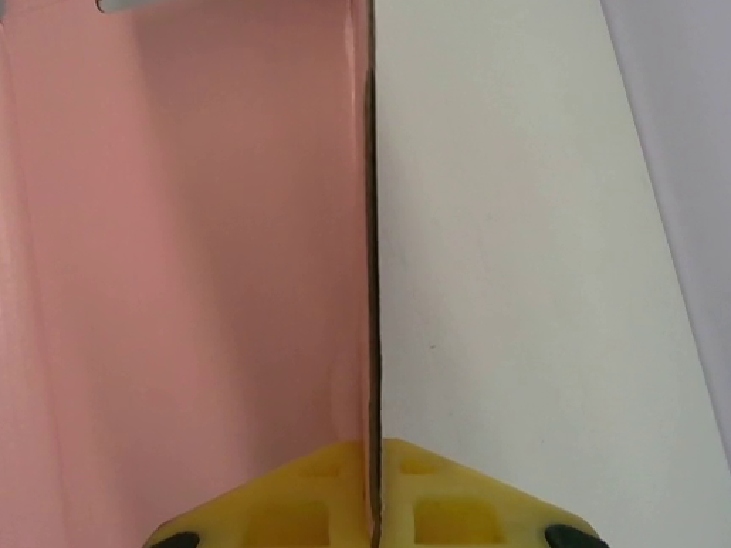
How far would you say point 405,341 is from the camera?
259 millimetres

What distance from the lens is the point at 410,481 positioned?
0.253ft

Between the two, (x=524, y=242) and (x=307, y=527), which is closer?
(x=307, y=527)

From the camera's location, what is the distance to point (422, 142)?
0.28m

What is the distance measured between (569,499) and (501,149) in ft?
0.67

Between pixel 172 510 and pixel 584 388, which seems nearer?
pixel 172 510

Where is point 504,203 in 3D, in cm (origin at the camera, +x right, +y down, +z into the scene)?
(7.9, -4.0, 31.4)

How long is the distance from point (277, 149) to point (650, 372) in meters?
0.32

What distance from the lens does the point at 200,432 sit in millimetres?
183

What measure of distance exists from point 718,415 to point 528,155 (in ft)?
0.91

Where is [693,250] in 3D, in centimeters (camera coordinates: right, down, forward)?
(25.2, -1.8, 42.6)

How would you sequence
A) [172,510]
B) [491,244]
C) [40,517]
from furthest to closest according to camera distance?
[491,244]
[172,510]
[40,517]

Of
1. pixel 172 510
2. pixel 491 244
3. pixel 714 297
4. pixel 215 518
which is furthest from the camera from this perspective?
pixel 714 297

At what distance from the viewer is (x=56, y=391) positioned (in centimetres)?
16.2

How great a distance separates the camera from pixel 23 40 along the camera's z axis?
0.551 ft

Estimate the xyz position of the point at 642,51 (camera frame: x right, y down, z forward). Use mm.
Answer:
(211, -170, 416)

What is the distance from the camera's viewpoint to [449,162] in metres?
0.29

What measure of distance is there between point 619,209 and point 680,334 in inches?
4.60

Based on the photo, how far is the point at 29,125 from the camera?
0.544ft

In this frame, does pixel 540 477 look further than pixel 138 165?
Yes

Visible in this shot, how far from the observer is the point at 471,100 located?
305 millimetres

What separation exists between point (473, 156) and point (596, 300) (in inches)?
5.36

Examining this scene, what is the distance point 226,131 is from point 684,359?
0.39 meters
